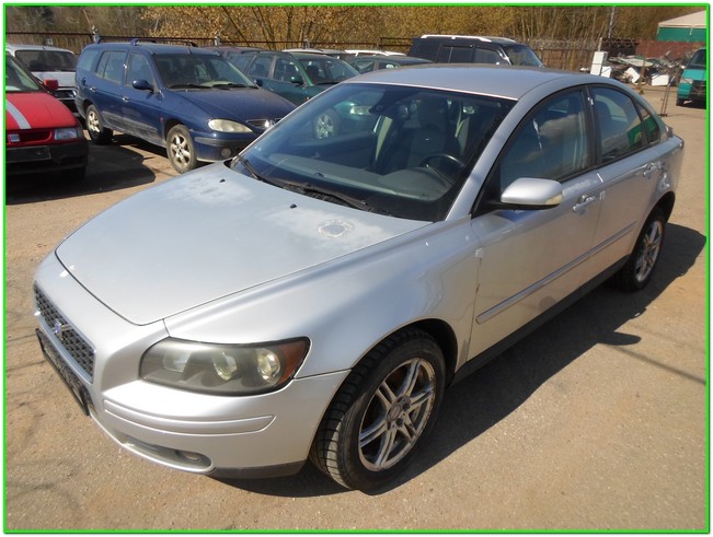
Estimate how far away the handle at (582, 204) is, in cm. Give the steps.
Opposite edges: (591, 195), (574, 212)
Real size ≈ 11.4 cm
Size in pixels = √((591 − 574)² + (212 − 195)²) = 24 px
Focal length ≈ 520 px
Distance = focal length × real size ÷ size in pixels = 520 × 11.4 ÷ 24 = 247.0 cm
